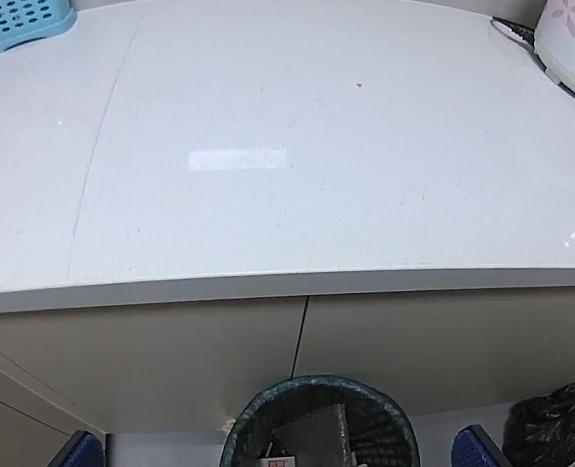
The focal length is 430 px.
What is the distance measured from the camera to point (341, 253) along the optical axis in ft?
1.134

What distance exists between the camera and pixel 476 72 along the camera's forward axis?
21.44 inches

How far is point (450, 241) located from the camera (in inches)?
14.20

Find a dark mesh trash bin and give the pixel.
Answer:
(241, 454)

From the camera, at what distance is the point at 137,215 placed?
0.360 metres

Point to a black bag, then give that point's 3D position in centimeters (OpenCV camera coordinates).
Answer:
[550,430], at (71.1, 48.3, 90.9)

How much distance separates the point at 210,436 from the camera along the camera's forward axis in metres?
1.009

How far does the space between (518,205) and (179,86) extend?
1.270 ft

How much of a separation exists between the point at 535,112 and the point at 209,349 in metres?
0.527

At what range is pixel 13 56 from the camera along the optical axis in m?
0.551

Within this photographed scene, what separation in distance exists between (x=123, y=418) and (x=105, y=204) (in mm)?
604

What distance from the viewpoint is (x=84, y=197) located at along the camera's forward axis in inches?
14.64

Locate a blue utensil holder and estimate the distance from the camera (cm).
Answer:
(20, 6), 51.7 cm

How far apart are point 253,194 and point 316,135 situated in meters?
0.101

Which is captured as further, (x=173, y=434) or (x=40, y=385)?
(x=173, y=434)

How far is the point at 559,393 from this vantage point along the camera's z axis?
3.113 feet

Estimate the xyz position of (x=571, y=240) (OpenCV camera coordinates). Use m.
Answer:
(0.290, -0.007, 0.378)

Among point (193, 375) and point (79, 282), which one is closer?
point (79, 282)

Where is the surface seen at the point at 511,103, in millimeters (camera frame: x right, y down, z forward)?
(296, -187, 510)

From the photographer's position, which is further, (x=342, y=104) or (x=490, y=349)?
(x=490, y=349)

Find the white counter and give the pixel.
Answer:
[280,151]
